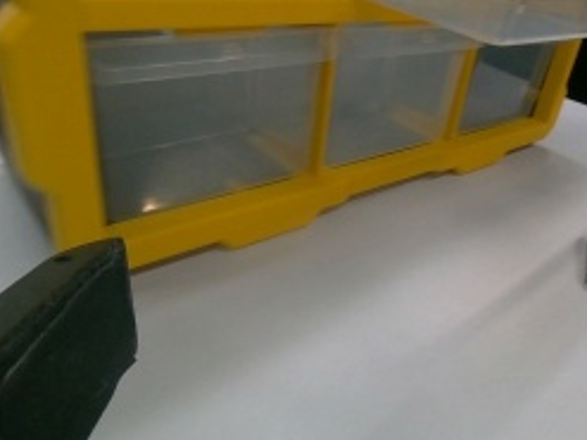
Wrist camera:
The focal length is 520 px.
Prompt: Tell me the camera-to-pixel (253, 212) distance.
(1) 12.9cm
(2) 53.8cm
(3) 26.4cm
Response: 3

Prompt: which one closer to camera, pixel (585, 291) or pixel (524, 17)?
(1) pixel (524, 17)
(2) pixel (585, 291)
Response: 1

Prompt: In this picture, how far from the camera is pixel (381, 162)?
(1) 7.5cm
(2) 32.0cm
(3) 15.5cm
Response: 2

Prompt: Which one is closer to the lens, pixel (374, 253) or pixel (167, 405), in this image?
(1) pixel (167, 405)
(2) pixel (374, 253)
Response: 1

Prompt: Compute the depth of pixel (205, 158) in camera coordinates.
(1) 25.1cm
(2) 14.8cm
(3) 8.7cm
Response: 1

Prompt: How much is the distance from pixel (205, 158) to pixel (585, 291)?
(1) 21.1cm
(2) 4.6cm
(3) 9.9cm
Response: 1

